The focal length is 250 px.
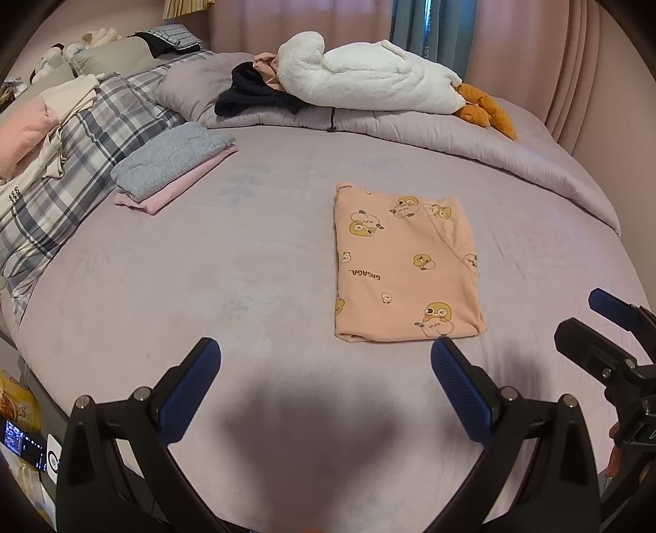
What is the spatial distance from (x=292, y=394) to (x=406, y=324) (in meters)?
0.117

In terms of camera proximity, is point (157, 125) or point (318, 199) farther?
point (157, 125)

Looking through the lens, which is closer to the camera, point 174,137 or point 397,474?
point 397,474

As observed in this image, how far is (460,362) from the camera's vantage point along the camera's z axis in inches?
3.29

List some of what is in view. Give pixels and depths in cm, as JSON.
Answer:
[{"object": "folded peach printed cotton-like garment", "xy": [405, 267], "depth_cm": 26.3}, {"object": "white plush goose toy", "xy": [369, 78], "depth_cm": 39.1}]

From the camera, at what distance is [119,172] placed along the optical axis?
31.8 cm

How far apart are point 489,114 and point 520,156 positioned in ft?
0.657

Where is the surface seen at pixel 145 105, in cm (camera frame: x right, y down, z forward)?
(-47.2, -42.2, 42.0)

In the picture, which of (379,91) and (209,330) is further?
(379,91)

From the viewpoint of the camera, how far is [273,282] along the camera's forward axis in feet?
0.842

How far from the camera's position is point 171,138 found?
36.0 cm

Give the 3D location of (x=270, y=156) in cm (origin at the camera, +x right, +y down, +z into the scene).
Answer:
(-10.7, -21.0, 43.3)

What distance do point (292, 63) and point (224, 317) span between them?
475mm

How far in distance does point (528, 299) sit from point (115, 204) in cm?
69.3

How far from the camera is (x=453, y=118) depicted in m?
0.492

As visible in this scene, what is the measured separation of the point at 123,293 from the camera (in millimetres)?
234

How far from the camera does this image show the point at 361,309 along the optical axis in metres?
0.229

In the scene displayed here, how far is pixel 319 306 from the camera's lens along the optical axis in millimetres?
242
